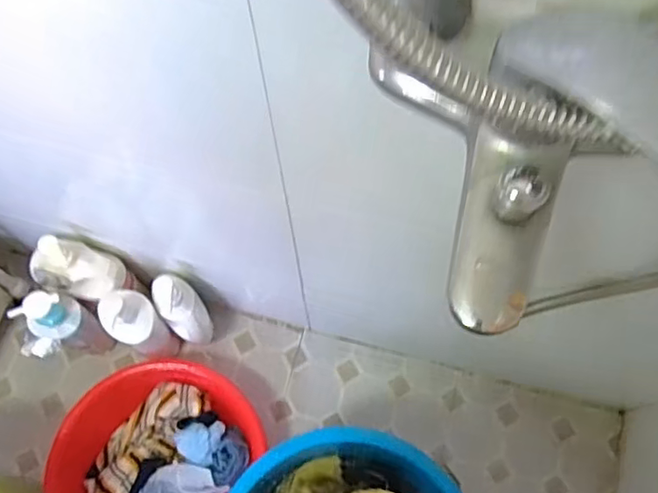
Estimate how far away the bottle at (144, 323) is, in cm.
97.5
